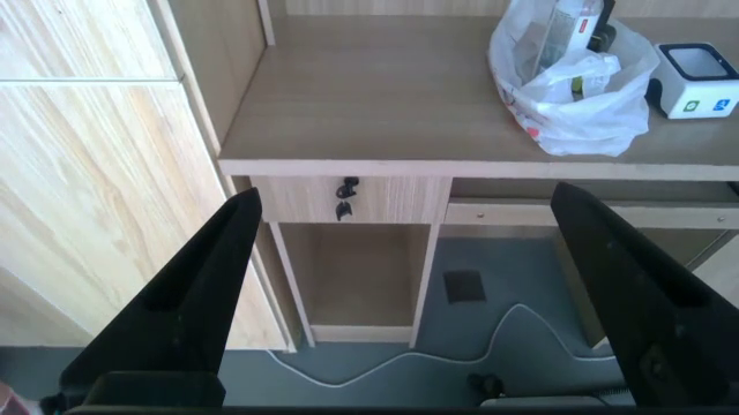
Estimate the camera's range to point (141, 268). I need it in cm. Format: JSON

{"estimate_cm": 68.3}

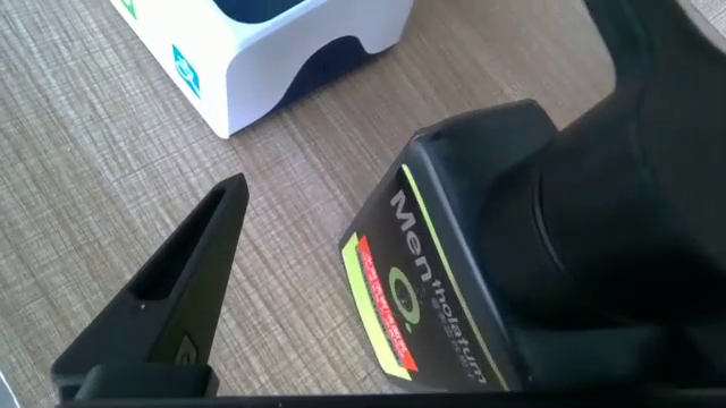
Estimate the camera's range to point (463, 104). I need it in cm. Format: JSON

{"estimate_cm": 19.9}

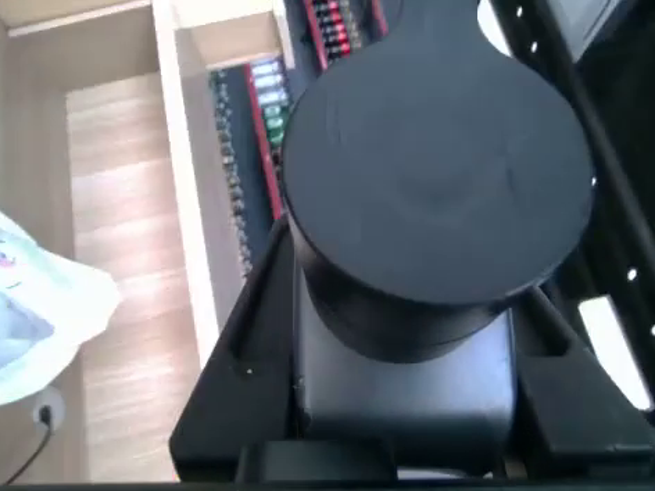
Estimate the camera's range to point (147, 375). I need it in cm. Format: JSON

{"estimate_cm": 63.4}

